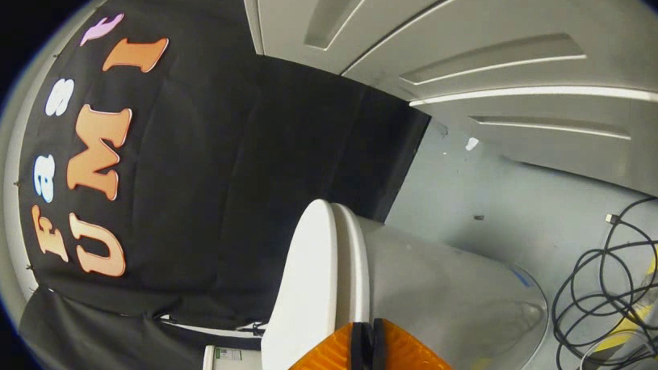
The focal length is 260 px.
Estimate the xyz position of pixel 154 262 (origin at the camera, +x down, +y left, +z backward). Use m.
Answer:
(0.395, 0.886, -1.011)

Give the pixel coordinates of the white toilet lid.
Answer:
[308, 285]

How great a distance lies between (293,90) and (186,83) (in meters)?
0.435

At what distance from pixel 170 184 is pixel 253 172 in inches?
14.37

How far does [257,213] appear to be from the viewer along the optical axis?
1.109m

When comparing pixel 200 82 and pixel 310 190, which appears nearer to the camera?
pixel 200 82

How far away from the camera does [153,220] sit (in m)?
0.948

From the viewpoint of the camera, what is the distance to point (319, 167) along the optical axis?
111.2cm

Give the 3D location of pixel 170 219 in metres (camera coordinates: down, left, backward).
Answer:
(0.145, 0.703, -0.977)

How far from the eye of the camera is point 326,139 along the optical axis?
1.073m

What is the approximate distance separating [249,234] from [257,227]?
6.0 cm

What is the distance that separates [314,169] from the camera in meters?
1.107

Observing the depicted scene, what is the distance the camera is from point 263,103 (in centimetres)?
94.0

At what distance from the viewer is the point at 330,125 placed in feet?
3.459

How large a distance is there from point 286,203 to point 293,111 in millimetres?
450

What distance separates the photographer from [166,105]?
2.672 ft
